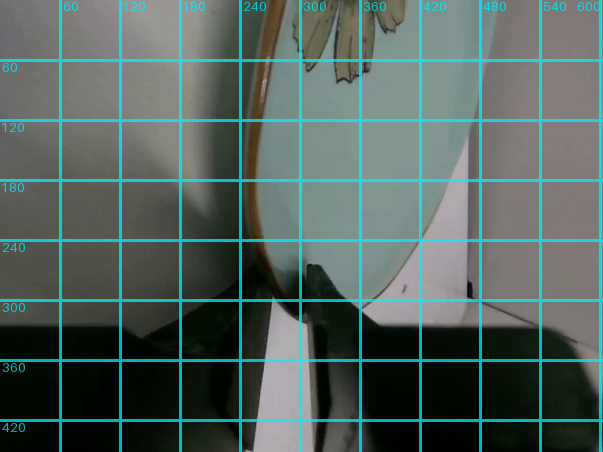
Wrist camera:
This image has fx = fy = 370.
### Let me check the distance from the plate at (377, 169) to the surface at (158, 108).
Around 4.6 inches.

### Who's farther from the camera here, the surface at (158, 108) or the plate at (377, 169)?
The plate at (377, 169).

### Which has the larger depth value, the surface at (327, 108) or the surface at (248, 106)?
The surface at (327, 108).

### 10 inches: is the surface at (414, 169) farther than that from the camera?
No.

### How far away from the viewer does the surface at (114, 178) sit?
Around 3.5 inches.

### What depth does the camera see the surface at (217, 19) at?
Around 3.7 inches.

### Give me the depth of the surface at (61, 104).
Around 3.0 inches.

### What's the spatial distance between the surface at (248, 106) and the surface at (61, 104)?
Around 2.1 inches.

